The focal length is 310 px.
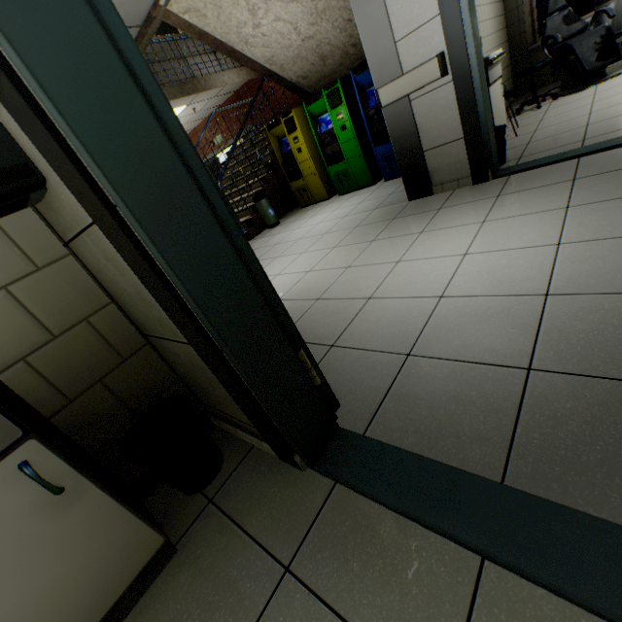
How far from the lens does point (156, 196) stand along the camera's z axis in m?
0.80

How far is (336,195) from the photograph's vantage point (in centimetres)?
595

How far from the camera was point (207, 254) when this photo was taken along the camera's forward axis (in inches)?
35.3

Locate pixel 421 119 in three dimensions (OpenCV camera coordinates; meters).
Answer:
(1.10, -1.91, 3.10)

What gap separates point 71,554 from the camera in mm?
947

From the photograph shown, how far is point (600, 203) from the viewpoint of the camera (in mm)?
1925

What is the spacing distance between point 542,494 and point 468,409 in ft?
1.11

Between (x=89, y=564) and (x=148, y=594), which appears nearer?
(x=89, y=564)

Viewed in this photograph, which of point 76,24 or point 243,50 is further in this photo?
point 243,50

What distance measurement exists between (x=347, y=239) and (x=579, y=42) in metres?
4.48

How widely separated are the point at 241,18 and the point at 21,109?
5.03m

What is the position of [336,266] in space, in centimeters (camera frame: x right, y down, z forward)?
(24, -42, 295)

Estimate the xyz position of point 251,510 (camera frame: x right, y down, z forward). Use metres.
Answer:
(-0.23, 0.78, 1.22)

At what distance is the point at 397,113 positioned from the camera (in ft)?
10.4

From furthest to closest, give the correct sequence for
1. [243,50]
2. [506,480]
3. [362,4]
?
[243,50], [362,4], [506,480]

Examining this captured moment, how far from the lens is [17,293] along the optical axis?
120 centimetres

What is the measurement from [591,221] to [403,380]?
152 cm

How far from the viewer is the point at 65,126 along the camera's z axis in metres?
0.68

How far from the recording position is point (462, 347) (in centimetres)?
144

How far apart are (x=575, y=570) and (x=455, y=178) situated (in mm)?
3351

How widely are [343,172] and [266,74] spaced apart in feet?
7.01

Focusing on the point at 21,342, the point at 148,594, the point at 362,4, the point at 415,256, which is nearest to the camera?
the point at 148,594

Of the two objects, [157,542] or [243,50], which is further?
[243,50]
